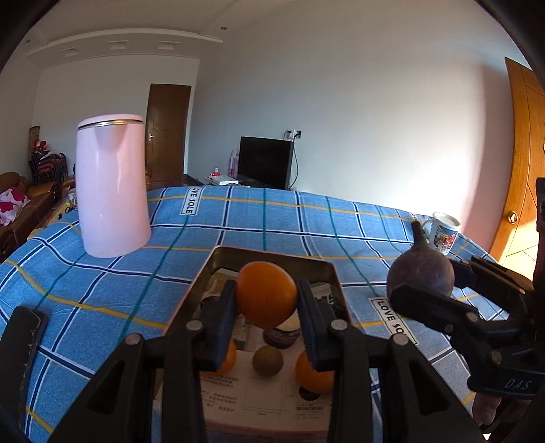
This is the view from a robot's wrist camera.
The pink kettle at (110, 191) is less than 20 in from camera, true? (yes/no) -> yes
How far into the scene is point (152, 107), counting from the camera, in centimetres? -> 311.0 cm
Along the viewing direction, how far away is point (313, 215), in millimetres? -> 455 mm
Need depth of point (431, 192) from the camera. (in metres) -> 0.951 m
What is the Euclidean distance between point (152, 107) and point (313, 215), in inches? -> 169.9 in
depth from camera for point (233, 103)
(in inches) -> 94.6 in
